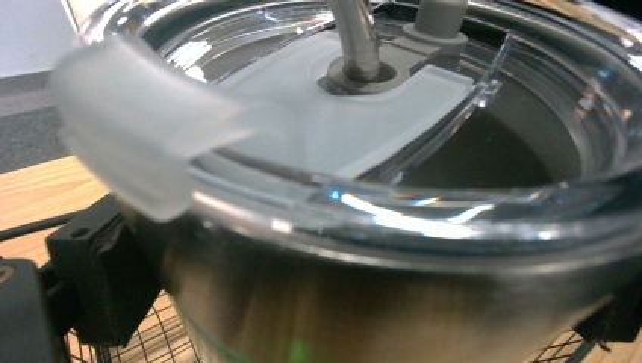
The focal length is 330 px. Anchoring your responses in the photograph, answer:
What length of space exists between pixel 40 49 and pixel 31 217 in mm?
1439

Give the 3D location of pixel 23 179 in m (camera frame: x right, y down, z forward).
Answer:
(-0.255, -0.002, 0.279)

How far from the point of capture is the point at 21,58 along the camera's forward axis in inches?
49.14

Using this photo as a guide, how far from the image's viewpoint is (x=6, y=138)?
1.154 metres

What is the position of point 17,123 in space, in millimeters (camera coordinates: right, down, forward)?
(-1129, -218, 1213)

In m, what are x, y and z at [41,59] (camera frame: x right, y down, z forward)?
(-1.108, -0.484, 1.292)

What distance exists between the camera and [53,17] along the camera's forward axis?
1241 millimetres

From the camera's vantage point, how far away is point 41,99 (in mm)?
1310

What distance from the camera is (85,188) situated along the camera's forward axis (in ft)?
0.916

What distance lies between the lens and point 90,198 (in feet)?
0.894

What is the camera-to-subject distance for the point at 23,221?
0.253m

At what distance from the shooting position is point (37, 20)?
1214 millimetres

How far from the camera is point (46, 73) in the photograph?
1.328 metres
